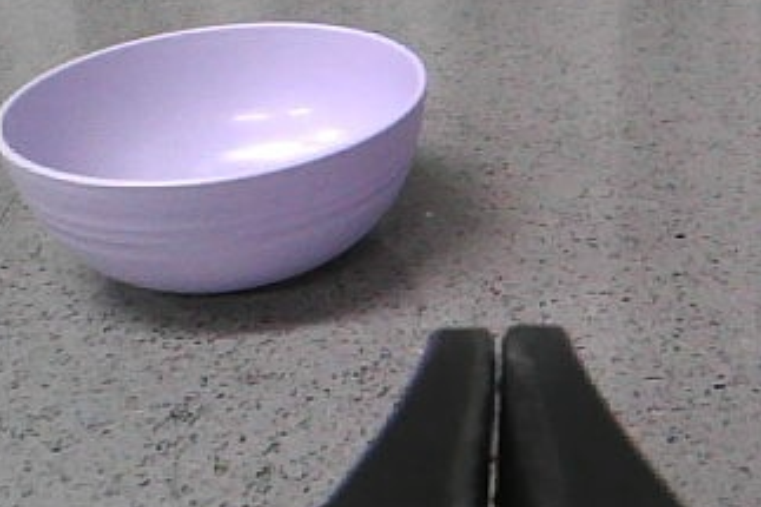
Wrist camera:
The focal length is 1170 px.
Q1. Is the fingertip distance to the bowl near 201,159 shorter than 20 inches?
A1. yes

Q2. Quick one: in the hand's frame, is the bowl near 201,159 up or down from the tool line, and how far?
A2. 3.7 inches down

